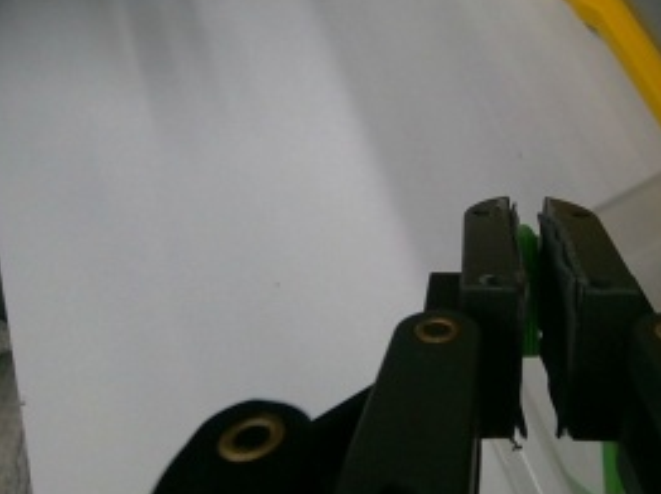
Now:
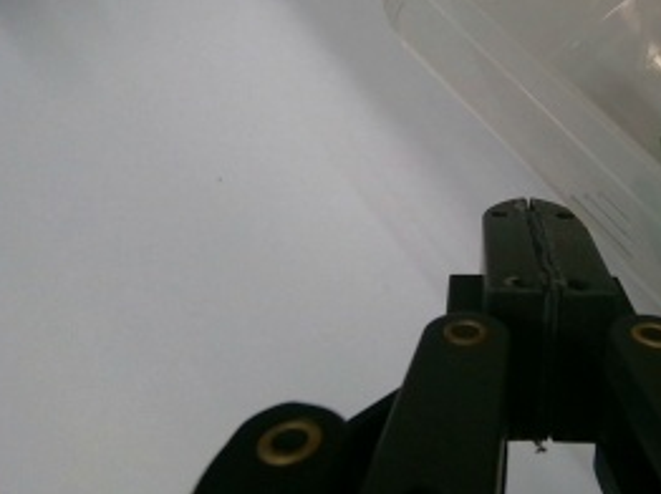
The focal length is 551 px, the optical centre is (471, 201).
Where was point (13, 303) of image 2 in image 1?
[83, 328]
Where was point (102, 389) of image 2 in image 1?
[133, 427]
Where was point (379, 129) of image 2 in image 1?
[415, 284]
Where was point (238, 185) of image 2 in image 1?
[289, 291]
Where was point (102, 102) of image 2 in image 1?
[199, 178]
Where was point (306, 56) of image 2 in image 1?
[374, 199]
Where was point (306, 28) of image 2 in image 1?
[380, 175]
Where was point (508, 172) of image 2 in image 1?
hidden
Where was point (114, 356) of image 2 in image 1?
[151, 402]
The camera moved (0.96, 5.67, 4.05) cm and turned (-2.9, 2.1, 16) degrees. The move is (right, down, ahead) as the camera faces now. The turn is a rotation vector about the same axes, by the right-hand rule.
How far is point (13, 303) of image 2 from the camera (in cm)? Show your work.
Match in image 1: (83, 328)
Lens distortion: small
With the camera's turn undone = (83, 328) rotated by (2.9, -2.1, -16) degrees = (106, 407)
Shift in y = 407 - 303 = 104 px
Pixels from centre = 407 - 201 = 206 px
Depth = (focal length * move down - pixels from centre * move ahead) / shift = (551 * 5.67 - 206 * 4.05) / 104 = (3124.17 - 834.3) / 104 = 2289.87 / 104 = 22.0 cm
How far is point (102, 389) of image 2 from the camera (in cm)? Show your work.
Match in image 1: (133, 427)
Lens distortion: small
With the camera's turn undone = (133, 427) rotated by (2.9, -2.1, -16) degrees = (185, 486)
Shift in y = 486 - 389 = 97 px
Pixels from centre = 486 - 201 = 285 px
Depth = (focal length * move down - pixels from centre * move ahead) / shift = (551 * 5.67 - 285 * 4.05) / 97 = (3124.17 - 1154.25) / 97 = 1969.92 / 97 = 20.3 cm
